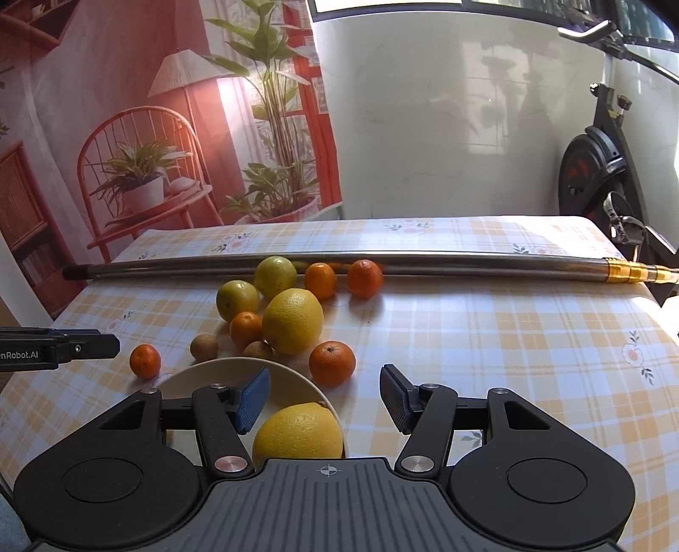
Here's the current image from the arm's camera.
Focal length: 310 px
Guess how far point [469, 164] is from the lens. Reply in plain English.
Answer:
From the viewpoint of this photo, point [469, 164] is 48.1 in away.
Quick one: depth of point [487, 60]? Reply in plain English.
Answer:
Point [487, 60] is at a depth of 35.0 in.
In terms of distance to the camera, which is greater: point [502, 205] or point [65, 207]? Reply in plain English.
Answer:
Between point [65, 207] and point [502, 205], the one that lies farther from the camera is point [502, 205].
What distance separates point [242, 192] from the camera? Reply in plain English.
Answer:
Point [242, 192] lies at roughly 41.2 in from the camera.
